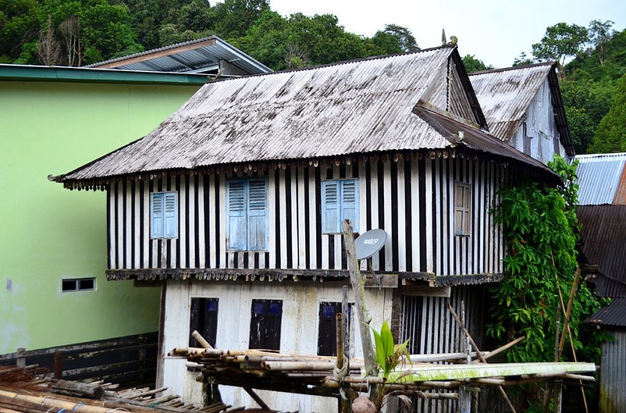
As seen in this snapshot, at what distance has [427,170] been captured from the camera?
13.2 metres

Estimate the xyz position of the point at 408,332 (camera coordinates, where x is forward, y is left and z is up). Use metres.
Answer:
(14.09, -1.89, -2.48)

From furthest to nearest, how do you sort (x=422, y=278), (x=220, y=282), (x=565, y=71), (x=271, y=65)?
(x=565, y=71)
(x=271, y=65)
(x=220, y=282)
(x=422, y=278)

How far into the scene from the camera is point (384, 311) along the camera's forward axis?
45.3 feet

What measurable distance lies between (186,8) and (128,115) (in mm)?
29349

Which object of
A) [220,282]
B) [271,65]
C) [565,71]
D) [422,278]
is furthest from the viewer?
[565,71]

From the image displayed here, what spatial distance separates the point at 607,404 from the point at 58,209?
14.4 meters

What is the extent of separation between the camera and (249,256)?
599 inches

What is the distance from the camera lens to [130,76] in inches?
774

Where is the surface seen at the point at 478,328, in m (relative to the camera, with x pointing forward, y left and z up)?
(16.78, -3.89, -2.87)

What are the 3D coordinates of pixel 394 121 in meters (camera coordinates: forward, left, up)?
(14.09, -1.60, 1.67)

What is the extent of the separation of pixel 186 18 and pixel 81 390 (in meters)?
39.6

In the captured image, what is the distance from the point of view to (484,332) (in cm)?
1712

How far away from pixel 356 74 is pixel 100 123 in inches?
291

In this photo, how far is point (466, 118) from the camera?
17062mm

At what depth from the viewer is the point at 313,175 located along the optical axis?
14.4 metres

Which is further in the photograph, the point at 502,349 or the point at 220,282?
the point at 220,282

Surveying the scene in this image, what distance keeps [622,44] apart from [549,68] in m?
34.8

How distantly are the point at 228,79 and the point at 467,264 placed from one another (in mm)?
9206

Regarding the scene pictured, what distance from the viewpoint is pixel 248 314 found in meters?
15.7

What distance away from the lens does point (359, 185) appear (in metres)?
13.9

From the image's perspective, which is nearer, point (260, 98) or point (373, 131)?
point (373, 131)

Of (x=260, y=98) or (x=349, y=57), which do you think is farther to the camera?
(x=349, y=57)
